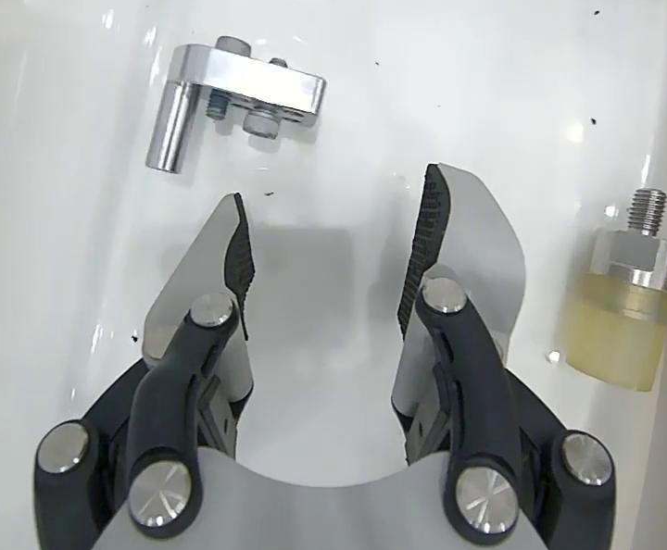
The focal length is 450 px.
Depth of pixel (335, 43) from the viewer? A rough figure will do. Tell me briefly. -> 12 centimeters from the camera.
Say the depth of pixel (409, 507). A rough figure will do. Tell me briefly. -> Approximately 6 centimeters.
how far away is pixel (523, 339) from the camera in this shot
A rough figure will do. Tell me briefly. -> Roughly 15 centimeters.
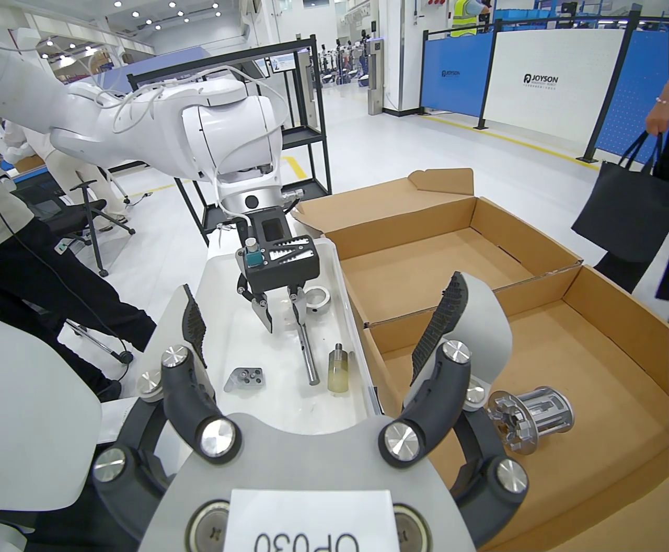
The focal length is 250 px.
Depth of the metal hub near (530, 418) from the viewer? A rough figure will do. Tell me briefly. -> 21 centimeters from the camera.
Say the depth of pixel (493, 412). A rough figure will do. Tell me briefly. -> Approximately 24 centimeters.
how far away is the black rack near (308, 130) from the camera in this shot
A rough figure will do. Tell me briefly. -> Roughly 141 centimeters.
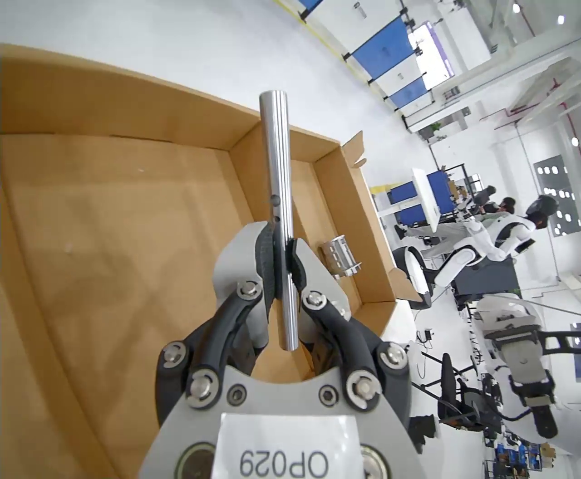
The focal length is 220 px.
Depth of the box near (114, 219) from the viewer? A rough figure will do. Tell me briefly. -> 16 centimeters from the camera.
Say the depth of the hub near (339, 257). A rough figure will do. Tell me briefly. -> Approximately 34 centimeters.
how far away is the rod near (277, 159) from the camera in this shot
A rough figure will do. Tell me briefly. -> Roughly 12 centimeters.
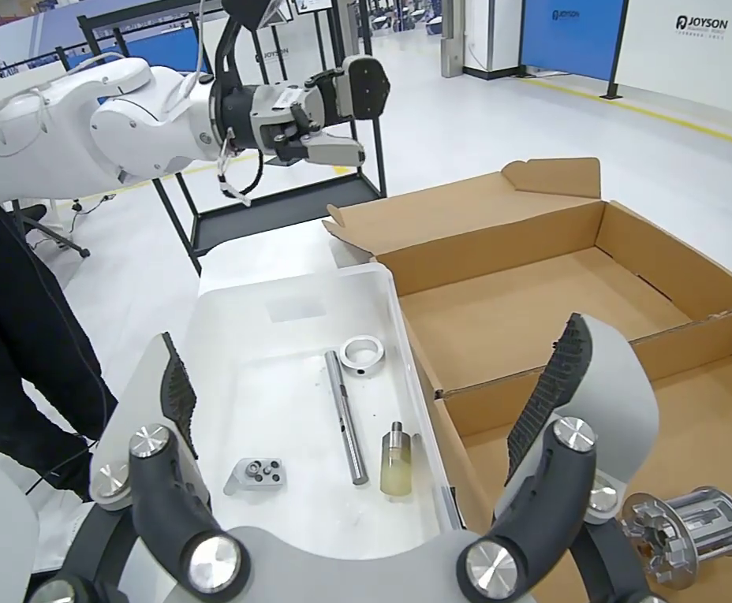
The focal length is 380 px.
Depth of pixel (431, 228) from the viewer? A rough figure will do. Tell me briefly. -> 50 centimeters from the camera.
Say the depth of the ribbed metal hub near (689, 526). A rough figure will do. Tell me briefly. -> Approximately 21 centimeters.
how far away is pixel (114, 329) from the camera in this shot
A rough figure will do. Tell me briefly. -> Roughly 179 centimeters.
